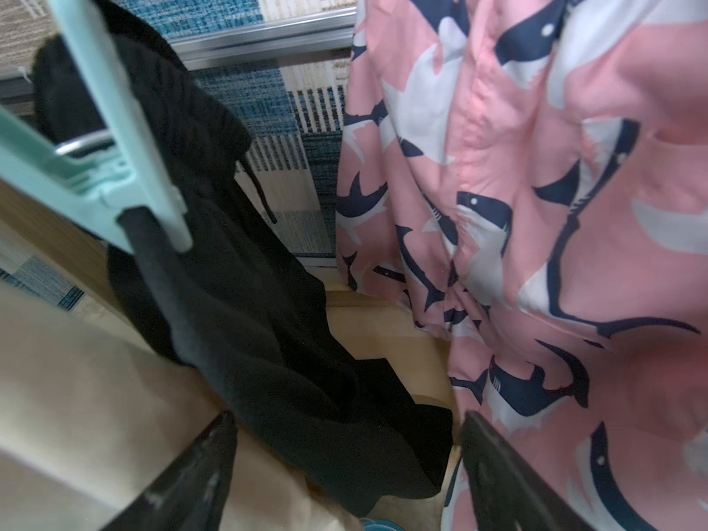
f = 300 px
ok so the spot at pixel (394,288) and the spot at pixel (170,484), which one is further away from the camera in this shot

The spot at pixel (394,288).

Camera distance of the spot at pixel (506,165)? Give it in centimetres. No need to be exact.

19cm.

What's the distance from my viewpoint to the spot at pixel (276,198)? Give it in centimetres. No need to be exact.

58cm.

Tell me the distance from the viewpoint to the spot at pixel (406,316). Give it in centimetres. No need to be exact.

52cm.

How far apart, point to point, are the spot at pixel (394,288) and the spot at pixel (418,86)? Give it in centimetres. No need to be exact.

34cm.

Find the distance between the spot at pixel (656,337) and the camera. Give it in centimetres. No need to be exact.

13cm.

